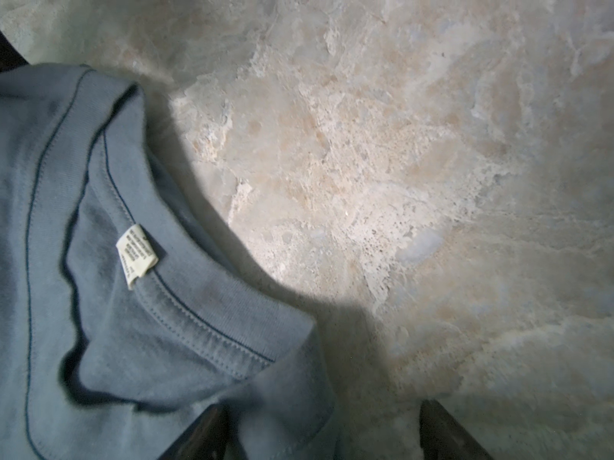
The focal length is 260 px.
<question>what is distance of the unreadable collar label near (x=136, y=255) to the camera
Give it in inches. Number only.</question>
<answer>4.4</answer>
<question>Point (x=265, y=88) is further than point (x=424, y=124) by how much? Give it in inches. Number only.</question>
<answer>0.8</answer>
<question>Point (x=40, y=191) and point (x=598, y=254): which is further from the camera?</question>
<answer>point (x=40, y=191)</answer>
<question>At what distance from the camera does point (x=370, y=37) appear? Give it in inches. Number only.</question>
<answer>4.7</answer>
